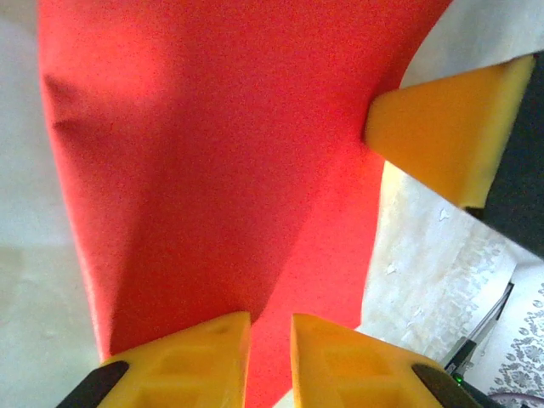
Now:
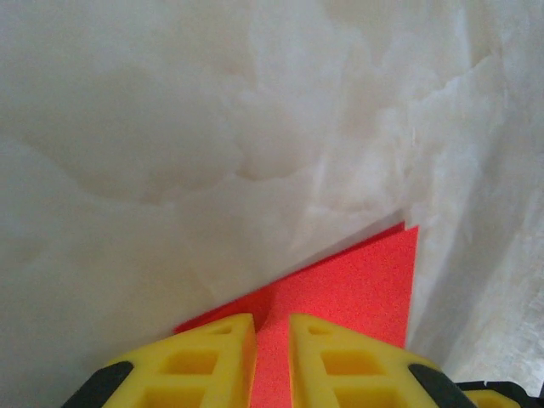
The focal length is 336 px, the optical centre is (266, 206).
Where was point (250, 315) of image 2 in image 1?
on the gripper
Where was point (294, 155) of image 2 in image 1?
out of view
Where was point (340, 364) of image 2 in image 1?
moved
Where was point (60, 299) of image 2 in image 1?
out of view
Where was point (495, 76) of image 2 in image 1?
out of view
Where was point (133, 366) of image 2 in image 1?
on the gripper
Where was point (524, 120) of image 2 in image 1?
out of view
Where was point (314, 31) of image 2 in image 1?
out of view
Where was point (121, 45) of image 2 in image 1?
out of view
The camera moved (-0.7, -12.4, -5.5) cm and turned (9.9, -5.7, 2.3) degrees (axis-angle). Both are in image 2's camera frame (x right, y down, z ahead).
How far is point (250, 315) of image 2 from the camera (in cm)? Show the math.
In image 1: it moves with the camera, so can't triangulate
Estimated depth ≈ 8.7 cm
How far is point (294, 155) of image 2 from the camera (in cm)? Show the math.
In image 1: out of view, so can't triangulate
Estimated depth ≈ 9.2 cm
